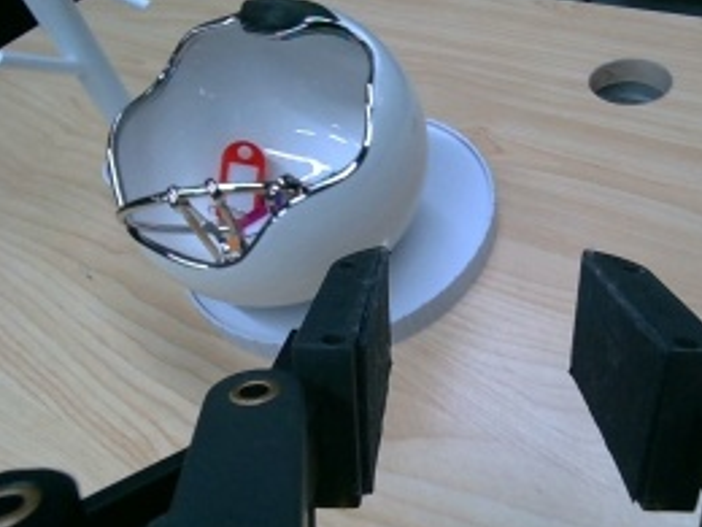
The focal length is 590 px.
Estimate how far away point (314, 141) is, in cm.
29.4
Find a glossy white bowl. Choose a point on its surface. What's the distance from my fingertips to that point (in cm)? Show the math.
Where the fingertips would meet: at (482, 312), depth ~ 11.2 cm
Glossy white bowl: at (279, 85), depth ~ 28.4 cm
Forward = object depth - fingertip depth = 28.4 - 11.2 = 17.2 cm
Right of the fingertips ~ -8.5 cm
Down from the fingertips ~ -10.0 cm
Straight-line distance = sqrt(forward**2 + right**2 + down**2) = sqrt(17.2**2 + (-8.5)**2 + (-10.0)**2) = 21.6 cm
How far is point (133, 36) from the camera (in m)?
0.511
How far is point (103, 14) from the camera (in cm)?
54.7
